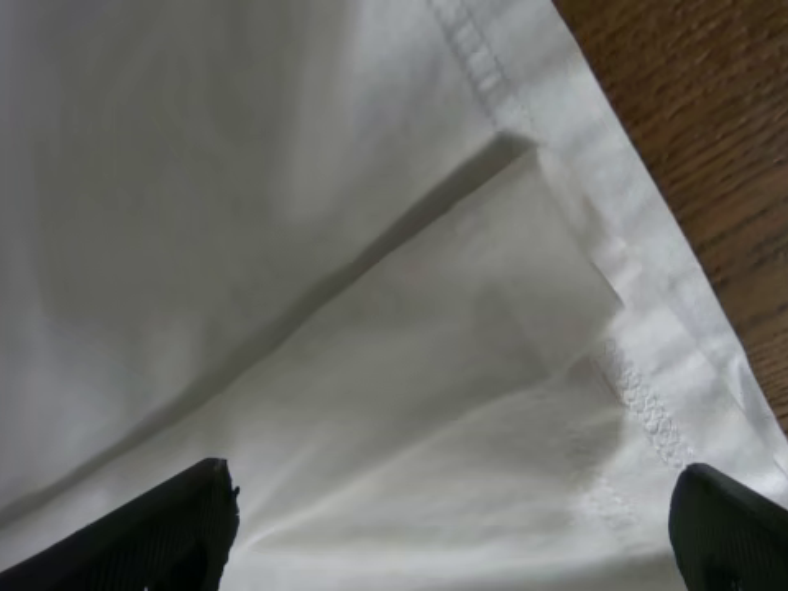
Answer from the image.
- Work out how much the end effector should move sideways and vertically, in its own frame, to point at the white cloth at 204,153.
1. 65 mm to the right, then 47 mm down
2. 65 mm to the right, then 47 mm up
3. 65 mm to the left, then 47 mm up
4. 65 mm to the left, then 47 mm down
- 3
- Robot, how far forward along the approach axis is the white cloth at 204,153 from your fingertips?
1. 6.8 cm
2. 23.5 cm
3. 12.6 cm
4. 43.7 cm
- 1
